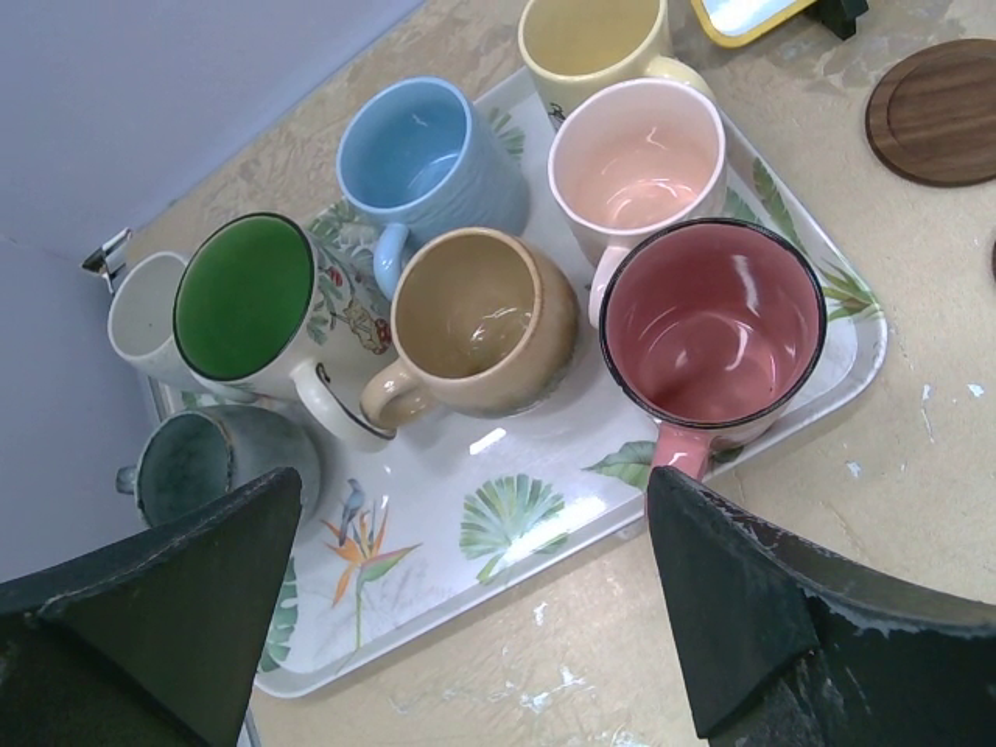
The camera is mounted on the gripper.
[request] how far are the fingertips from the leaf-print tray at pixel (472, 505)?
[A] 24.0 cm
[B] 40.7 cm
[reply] [A] 24.0 cm
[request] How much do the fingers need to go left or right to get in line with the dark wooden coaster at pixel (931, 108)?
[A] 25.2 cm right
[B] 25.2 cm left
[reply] [A] 25.2 cm right
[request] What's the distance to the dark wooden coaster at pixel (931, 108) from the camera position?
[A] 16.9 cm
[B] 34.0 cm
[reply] [B] 34.0 cm
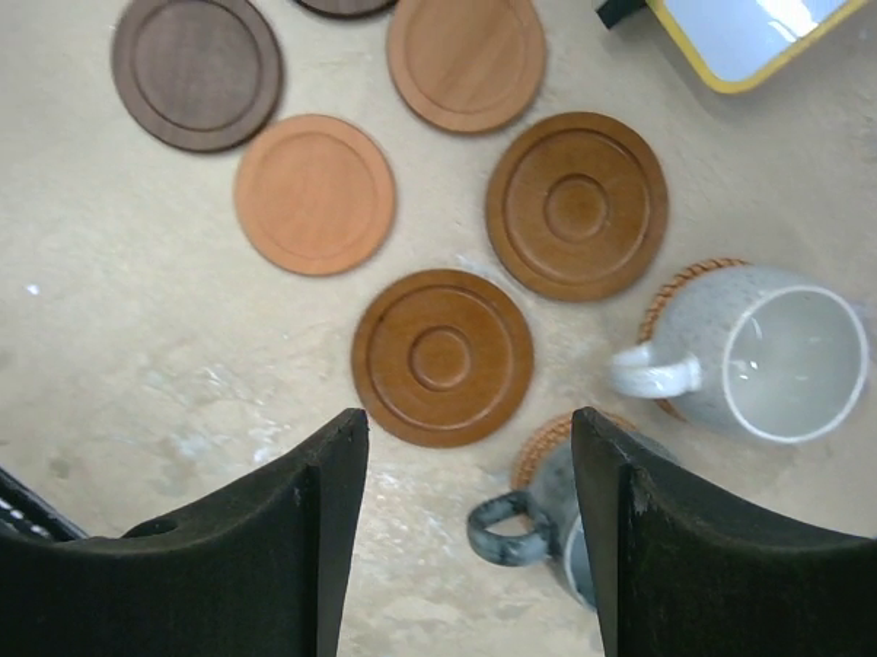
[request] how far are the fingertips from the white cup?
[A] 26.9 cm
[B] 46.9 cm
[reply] [A] 26.9 cm
